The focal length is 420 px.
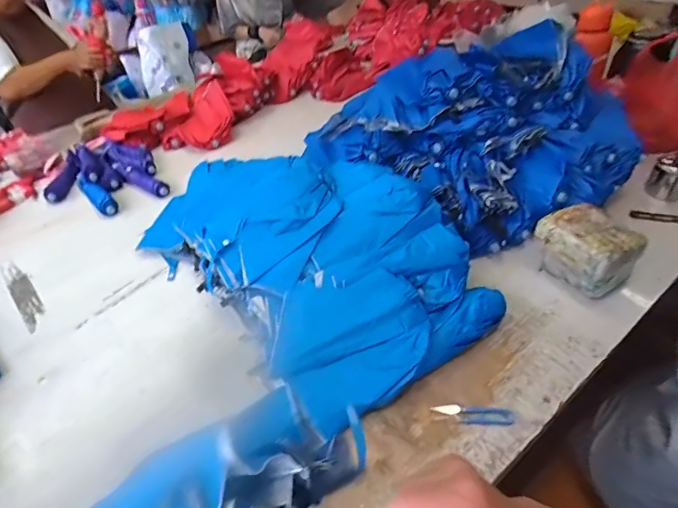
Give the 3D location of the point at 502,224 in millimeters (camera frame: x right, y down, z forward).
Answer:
(354, -63, 904)

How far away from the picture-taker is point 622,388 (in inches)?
56.74

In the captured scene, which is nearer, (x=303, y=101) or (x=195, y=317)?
(x=195, y=317)

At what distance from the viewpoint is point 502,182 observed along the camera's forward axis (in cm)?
90.9

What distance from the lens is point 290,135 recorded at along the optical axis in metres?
1.688

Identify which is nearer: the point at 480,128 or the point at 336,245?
the point at 336,245

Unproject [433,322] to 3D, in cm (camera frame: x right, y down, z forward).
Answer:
(16.8, 12.2, 73.7)

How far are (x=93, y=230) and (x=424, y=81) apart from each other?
0.968m

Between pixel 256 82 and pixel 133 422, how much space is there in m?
1.322

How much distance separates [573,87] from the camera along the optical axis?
1.002m

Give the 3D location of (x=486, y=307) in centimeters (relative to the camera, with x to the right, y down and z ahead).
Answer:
(25.6, 9.3, 72.3)

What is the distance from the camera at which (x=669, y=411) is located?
920 mm

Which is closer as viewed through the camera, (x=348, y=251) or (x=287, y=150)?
(x=348, y=251)

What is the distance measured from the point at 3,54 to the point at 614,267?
213.8 cm

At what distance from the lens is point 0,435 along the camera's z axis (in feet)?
2.315

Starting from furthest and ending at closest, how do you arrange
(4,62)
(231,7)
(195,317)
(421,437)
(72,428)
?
(231,7), (4,62), (195,317), (72,428), (421,437)

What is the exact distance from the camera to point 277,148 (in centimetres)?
168.8

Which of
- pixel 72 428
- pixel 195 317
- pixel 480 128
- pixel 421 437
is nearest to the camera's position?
pixel 421 437

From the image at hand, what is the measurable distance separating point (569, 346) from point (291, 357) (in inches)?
18.82

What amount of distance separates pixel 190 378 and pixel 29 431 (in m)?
0.274

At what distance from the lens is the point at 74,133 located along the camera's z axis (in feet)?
5.536

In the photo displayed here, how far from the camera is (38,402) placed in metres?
0.745

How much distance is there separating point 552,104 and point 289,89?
1.077 meters
